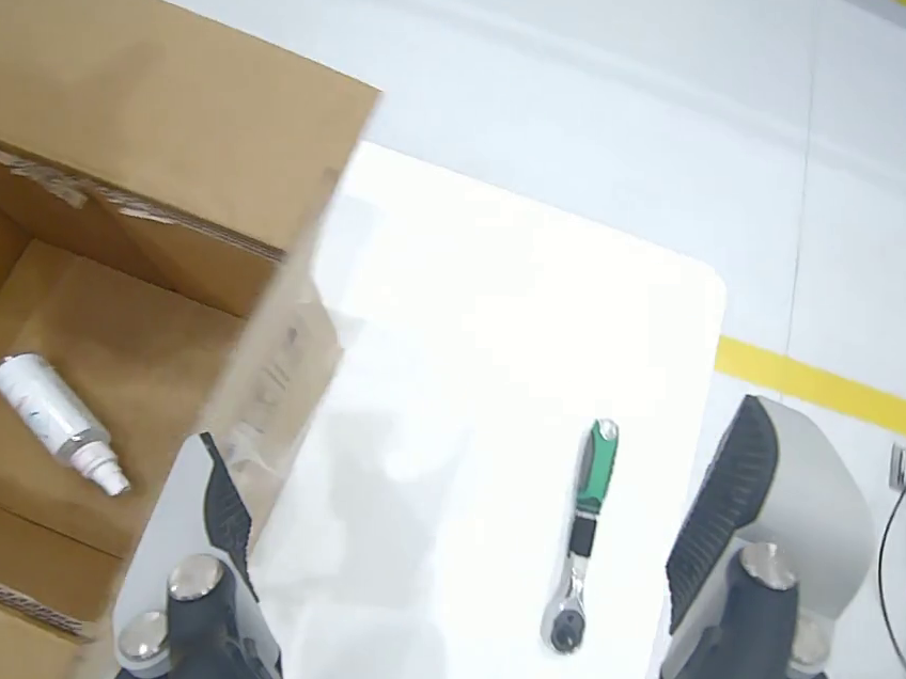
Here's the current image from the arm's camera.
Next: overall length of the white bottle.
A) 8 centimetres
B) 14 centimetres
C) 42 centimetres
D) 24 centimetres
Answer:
B) 14 centimetres
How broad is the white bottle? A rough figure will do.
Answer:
4 centimetres.
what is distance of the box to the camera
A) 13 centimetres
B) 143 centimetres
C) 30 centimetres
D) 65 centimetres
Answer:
C) 30 centimetres
